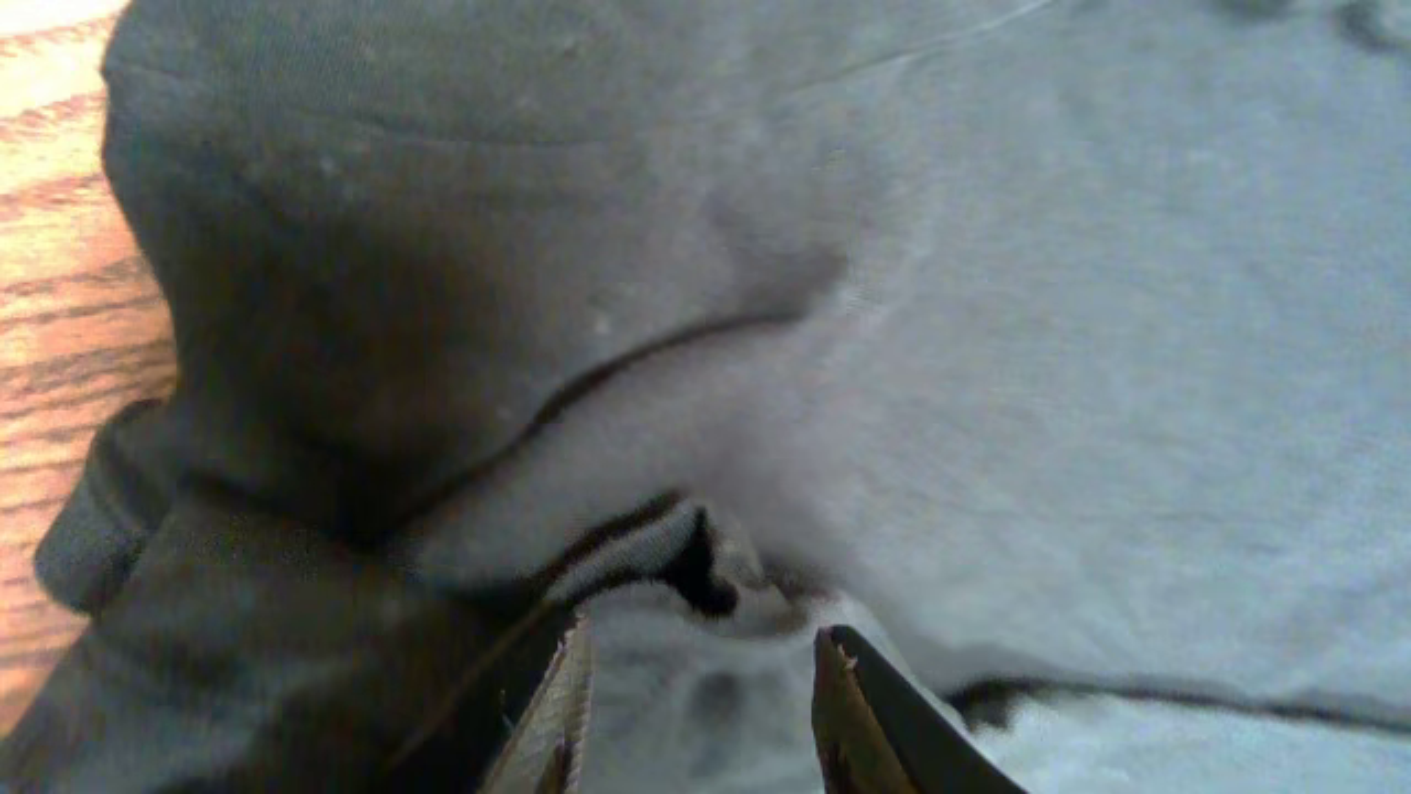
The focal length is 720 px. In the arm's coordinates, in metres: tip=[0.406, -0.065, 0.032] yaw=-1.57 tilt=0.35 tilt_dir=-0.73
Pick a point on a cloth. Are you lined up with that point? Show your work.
Cloth: at (913, 274)
Going straight down, the gripper lands at: (656, 550)
Offset right in the picture ≈ 0.050 m
Offset up in the picture ≈ 0.048 m
Picture right, in the arm's axes = (cos(yaw), sin(yaw)) = (cos(-1.57), sin(-1.57)) = (0.001, -1.000)
Picture up, in the arm's axes = (-sin(yaw), cos(yaw)) = (1.000, 0.001)
Move = offset right * picture right + offset up * picture up = 0.050 * (0.001, -1.000) + 0.048 * (1.000, 0.001) = (0.048, -0.050) m
New position = tip + move = (0.406, -0.065) + (0.048, -0.050) = (0.454, -0.115) m
Length of the move = sqrt(0.048^2 + (-0.050)^2) = 0.069 m
Lined up (within 0.02 m)? 0.069 >= 0.02, so no
